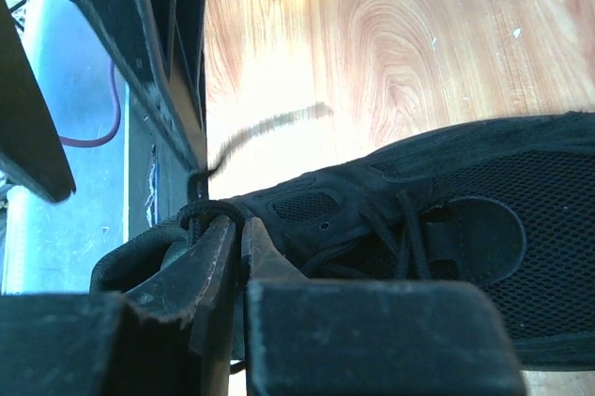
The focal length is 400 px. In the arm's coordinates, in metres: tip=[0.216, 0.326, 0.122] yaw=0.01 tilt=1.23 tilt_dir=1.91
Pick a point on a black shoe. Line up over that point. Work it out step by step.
Black shoe: pixel (508, 204)
Spot straight below the gripper: (283, 227)
Offset right in the image ≈ 0.080 m
Offset up in the image ≈ 0.002 m
Image right, in the arm's axes = (cos(yaw), sin(yaw)) = (cos(0.01), sin(0.01)) = (1.000, 0.010)
Image up, in the arm's axes = (-sin(yaw), cos(yaw)) = (-0.010, 1.000)
Move = offset right · image right + offset up · image up = 0.080 · (1.000, 0.010) + 0.002 · (-0.010, 1.000) = (0.080, 0.003) m
Target = tip + move = (0.216, 0.326) + (0.080, 0.003) = (0.296, 0.329) m
Distance to move = √(0.080² + 0.003²) = 0.080 m
Already lined up (within 0.02 m)? 0.080 ≥ 0.02, so no
